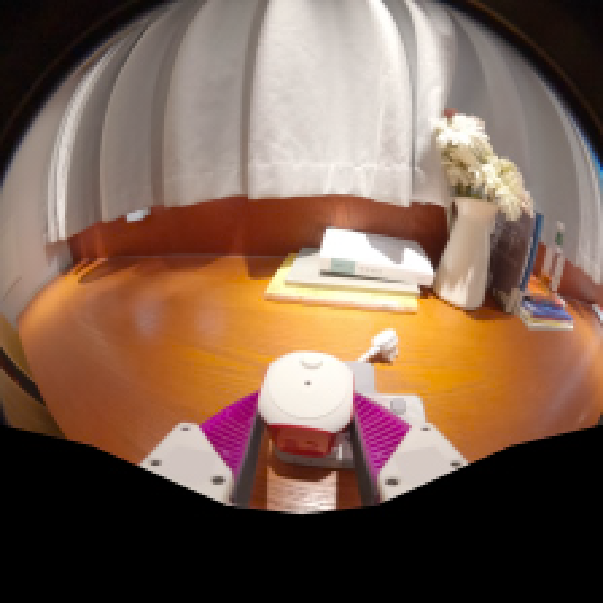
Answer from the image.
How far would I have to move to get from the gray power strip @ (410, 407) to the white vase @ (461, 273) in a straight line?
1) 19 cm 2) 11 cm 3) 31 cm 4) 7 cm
3
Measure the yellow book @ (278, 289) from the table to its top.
2 cm
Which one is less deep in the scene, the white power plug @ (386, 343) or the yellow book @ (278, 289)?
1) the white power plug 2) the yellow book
1
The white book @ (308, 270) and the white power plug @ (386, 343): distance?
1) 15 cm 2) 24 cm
2
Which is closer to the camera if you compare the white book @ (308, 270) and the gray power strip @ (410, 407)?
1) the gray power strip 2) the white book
1
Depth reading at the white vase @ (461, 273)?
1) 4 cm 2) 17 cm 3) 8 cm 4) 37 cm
4
